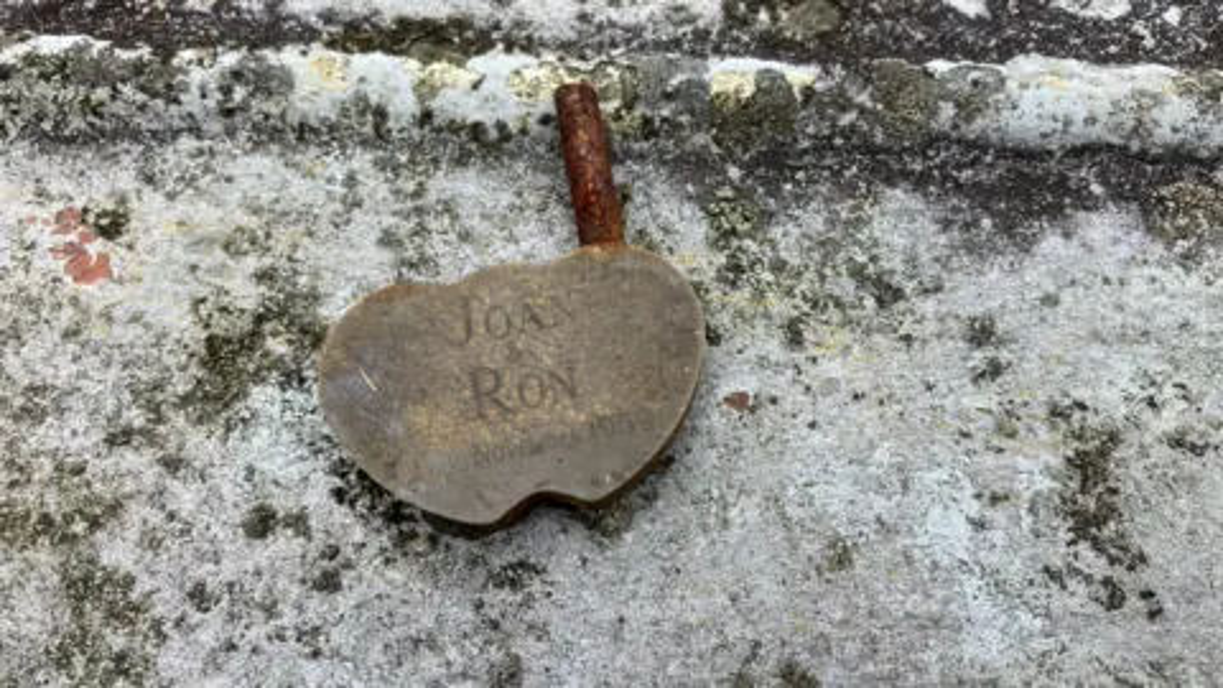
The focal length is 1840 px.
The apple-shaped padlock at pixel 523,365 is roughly 0.05 metres across.
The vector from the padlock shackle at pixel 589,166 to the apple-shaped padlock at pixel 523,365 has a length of 0.04 metres.
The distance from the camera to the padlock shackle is 0.27 metres.
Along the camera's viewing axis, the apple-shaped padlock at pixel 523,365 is 0.25 metres out.
